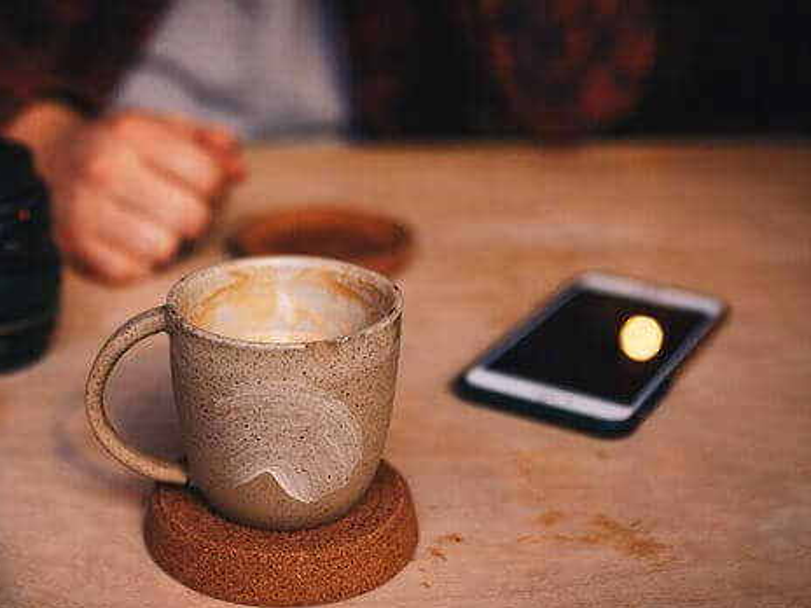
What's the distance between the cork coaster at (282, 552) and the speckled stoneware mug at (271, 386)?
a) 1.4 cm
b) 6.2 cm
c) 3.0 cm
b
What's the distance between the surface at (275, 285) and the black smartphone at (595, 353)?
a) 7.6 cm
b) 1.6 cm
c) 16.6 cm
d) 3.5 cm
c
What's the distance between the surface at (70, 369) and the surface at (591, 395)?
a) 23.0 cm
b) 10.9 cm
a
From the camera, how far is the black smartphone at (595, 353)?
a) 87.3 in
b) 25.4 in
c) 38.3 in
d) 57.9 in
b
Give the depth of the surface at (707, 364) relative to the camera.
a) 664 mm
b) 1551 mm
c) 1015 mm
a
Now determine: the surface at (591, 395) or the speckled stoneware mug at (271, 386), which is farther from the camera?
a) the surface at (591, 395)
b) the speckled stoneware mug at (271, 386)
a
